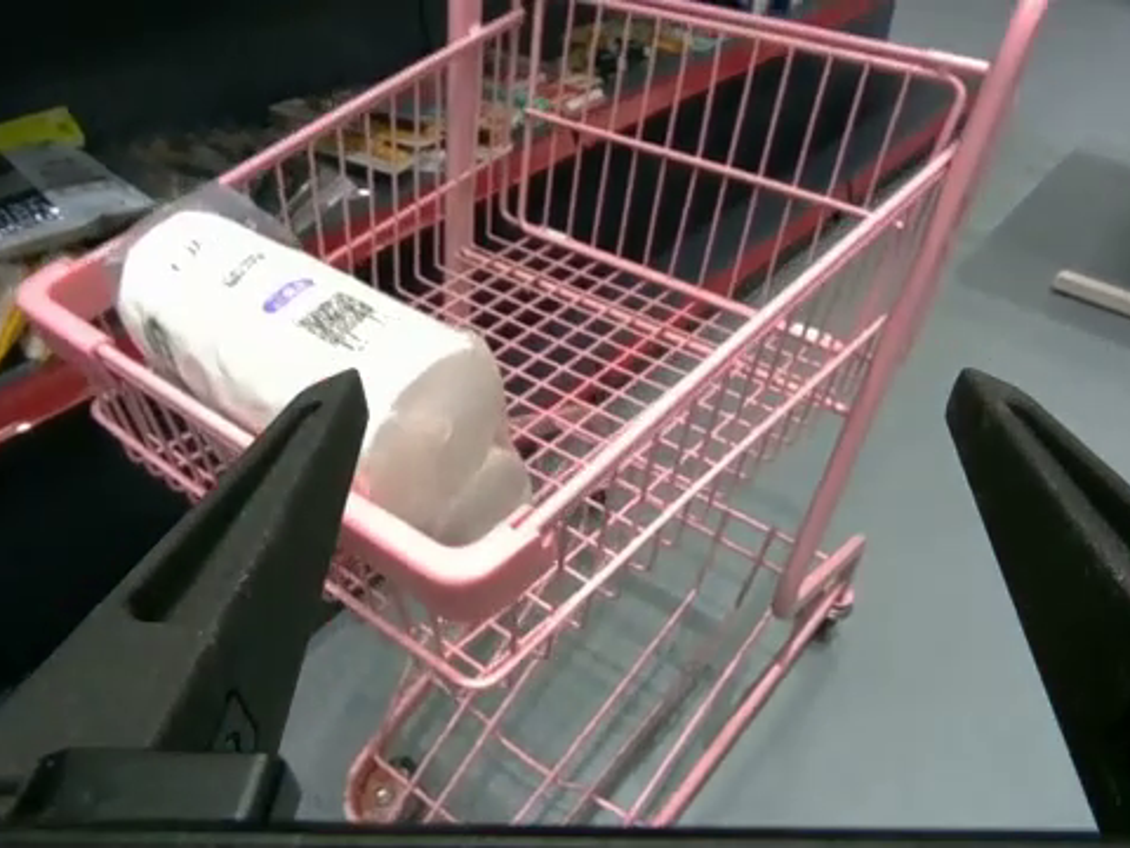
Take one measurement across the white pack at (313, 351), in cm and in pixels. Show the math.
Real size ≈ 19.7 cm
Edges: (140, 241), (528, 489)
Apparent size = √((528 − 140)² + (489 − 241)²) = 460 px
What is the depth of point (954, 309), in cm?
158.6
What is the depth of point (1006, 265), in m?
1.699
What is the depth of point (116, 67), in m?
0.870
